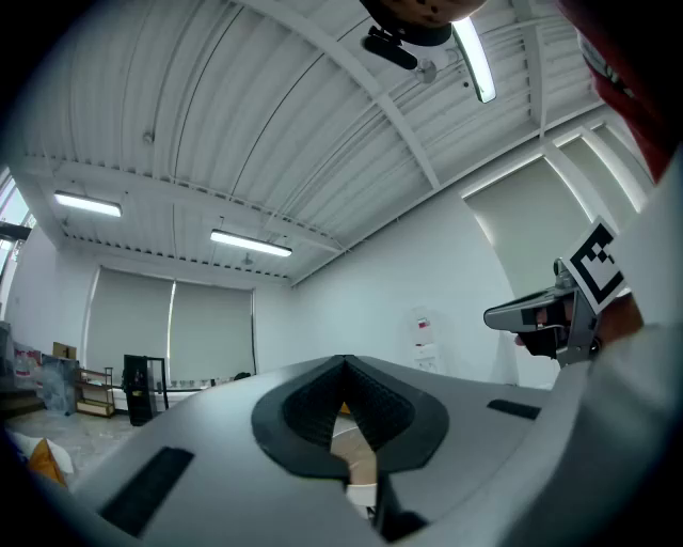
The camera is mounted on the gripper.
Query: Along the viewing direction, how far away is pixel (418,213)? Give it in centimeters. Tell me briefly.
Result: Looks like 223 cm.
Query: Please report the distance between the lens and pixel (381,137). Give it in centimeters. Tell me briefly.
Result: I'd estimate 135 cm.
Query: Checking: how far is pixel (294,197) from pixel (418,213)? Give it in centimeters. Tell me briefly.
Result: Looks like 181 cm.
Query: Find the distance between pixel (371,315) and the camera. Give it in centimeters. Tell me briefly.
Result: Approximately 253 cm.
Query: Estimate how far from the lens pixel (364,147) is. Give it in centimeters. Tell me briefly.
Result: It's about 146 cm away.
